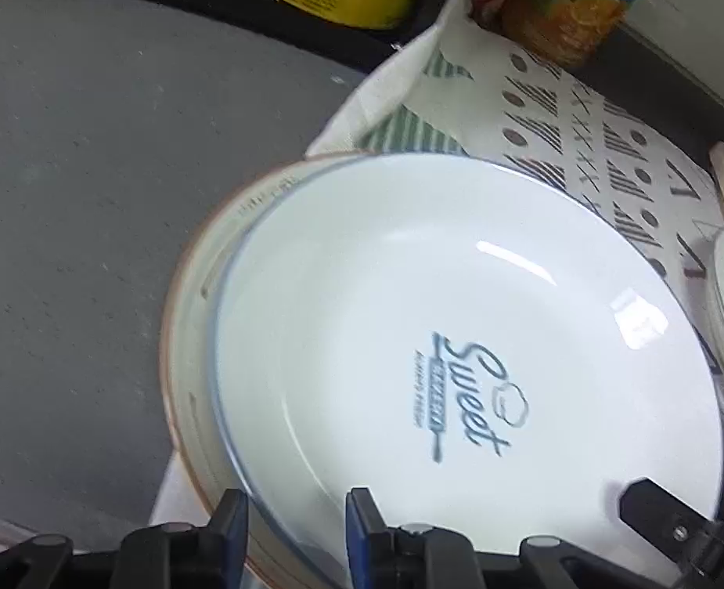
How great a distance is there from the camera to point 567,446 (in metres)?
0.21

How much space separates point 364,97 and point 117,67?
13.0 cm

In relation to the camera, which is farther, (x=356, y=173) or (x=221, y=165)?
(x=221, y=165)

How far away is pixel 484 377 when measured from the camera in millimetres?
214

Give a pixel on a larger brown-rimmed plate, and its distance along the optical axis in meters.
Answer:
[196, 327], 0.172 meters

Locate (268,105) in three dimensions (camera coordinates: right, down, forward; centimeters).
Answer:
(-4.7, -10.1, 29.3)

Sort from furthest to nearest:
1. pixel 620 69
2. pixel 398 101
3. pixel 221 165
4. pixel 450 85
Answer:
1. pixel 620 69
2. pixel 450 85
3. pixel 398 101
4. pixel 221 165

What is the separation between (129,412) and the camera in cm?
19.2

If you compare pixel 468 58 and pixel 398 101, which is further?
pixel 468 58

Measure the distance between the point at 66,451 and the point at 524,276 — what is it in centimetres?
19.1

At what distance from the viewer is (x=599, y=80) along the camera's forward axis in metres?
0.45

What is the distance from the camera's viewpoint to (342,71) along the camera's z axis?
0.33 metres

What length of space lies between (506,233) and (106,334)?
0.16 m

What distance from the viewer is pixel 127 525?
17.2 centimetres

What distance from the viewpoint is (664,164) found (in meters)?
0.43

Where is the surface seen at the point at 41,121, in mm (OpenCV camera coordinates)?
(-149, -87, 239)

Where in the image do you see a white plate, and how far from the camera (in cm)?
[425, 351], 20.9 cm

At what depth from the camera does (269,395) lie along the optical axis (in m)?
0.17

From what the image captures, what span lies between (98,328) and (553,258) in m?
0.19
